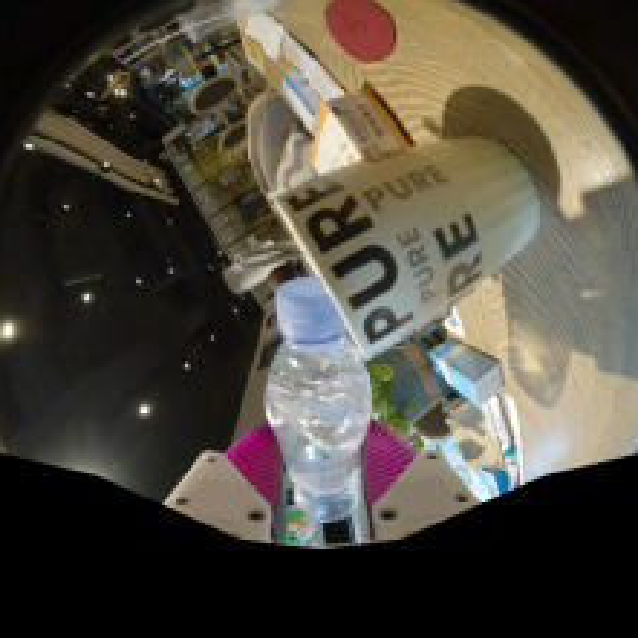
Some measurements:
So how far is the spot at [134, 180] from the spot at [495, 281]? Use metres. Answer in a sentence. The spot at [495, 281] lies at a distance from the spot at [134, 180] of about 5.35 metres.
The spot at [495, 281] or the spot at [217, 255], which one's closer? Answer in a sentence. In the comparison between the spot at [217, 255] and the spot at [495, 281], the closer to the camera is the spot at [495, 281].
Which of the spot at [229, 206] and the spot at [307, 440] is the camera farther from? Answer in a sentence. Of the spot at [229, 206] and the spot at [307, 440], the camera is farther from the spot at [229, 206].
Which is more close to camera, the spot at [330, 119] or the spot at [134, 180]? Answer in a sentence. In this photo, of the spot at [330, 119] and the spot at [134, 180], the one closer to the camera is the spot at [330, 119].
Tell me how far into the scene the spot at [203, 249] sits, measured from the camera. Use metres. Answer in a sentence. The distance from the camera to the spot at [203, 249] is 5.22 metres.
